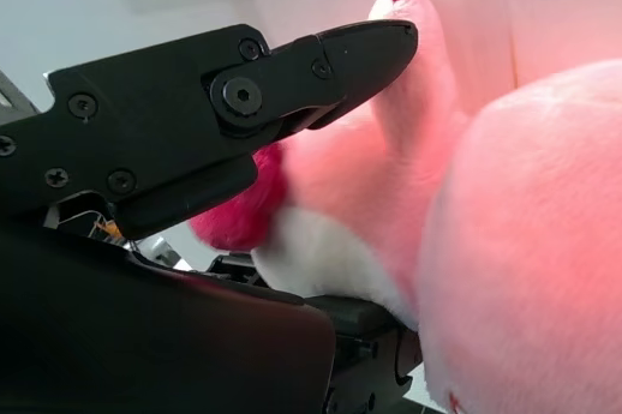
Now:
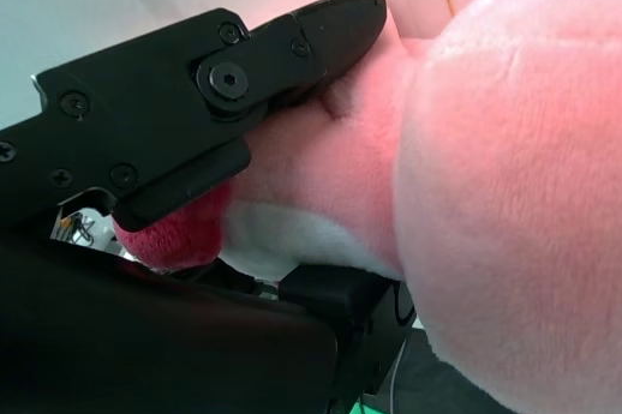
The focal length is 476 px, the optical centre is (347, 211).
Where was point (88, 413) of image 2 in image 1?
on the gripper
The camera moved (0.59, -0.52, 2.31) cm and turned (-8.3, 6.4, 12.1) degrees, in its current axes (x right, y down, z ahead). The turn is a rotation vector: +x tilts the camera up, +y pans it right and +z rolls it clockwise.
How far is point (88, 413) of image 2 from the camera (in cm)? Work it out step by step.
Same point in image 1: it moves with the camera, so can't triangulate
Depth ≈ 5.8 cm
